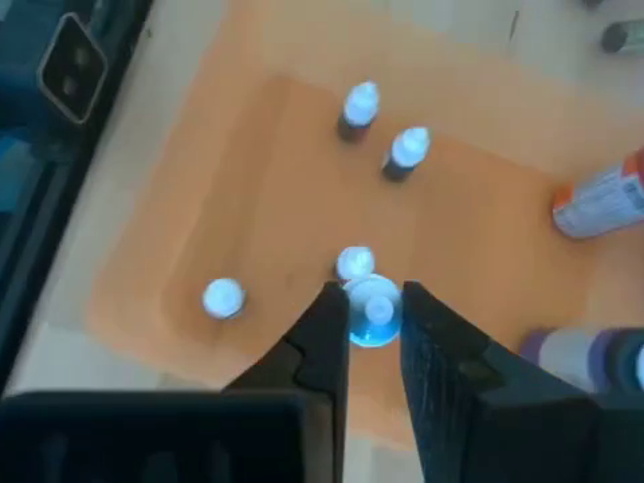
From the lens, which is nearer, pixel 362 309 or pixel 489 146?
pixel 362 309

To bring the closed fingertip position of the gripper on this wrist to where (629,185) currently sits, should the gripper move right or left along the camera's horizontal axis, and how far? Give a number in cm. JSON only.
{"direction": "right", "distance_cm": 13.6}

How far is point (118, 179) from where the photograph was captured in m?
0.243

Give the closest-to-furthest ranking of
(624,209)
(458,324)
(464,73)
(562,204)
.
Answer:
1. (458,324)
2. (624,209)
3. (562,204)
4. (464,73)

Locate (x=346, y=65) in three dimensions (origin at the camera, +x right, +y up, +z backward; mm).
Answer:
(16, 112, -276)

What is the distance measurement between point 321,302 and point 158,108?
208 mm

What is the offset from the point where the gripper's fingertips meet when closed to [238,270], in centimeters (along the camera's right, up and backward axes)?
(-5.7, 0.2, -13.0)

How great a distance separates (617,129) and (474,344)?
29.1 centimetres

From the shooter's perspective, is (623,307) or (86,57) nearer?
(86,57)

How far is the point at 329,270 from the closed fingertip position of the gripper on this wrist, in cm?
13.6

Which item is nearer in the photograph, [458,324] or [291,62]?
[458,324]

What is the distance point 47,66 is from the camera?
0.197m

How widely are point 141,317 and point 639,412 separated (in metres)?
0.230

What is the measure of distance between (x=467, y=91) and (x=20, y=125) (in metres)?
0.262

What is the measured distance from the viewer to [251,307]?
236mm

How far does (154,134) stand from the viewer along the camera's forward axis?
25.2 centimetres

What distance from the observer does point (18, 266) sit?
22.1cm

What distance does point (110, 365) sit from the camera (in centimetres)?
22.2

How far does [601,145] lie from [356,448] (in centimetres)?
24.7

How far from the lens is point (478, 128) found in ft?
0.906

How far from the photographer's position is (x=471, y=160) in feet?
0.887

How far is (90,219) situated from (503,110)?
0.850ft

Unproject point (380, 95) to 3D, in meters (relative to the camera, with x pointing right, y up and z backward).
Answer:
(0.037, 0.092, -0.273)

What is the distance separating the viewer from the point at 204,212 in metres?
0.244

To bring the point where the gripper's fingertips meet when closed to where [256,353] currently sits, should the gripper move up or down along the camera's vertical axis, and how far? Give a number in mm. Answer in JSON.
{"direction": "down", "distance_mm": 41}

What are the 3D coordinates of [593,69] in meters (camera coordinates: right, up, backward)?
(0.188, 0.119, -0.296)

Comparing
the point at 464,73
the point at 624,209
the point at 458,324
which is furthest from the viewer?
the point at 464,73
